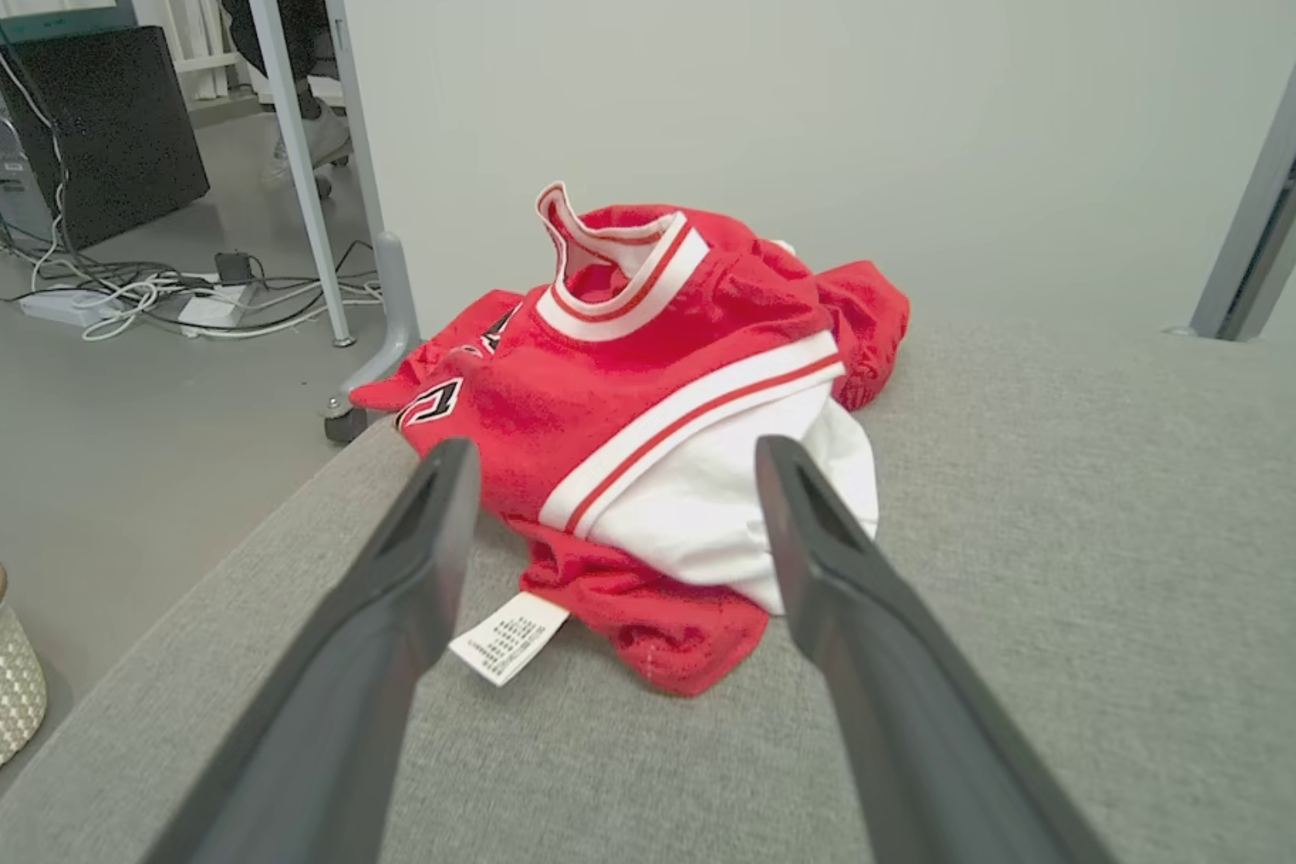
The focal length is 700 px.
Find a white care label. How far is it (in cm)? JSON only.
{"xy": [509, 637], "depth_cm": 20.7}
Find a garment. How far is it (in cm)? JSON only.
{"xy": [616, 378], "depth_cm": 25.2}
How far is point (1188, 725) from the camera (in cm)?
18.7
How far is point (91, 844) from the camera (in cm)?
17.2
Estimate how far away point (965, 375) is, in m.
0.36
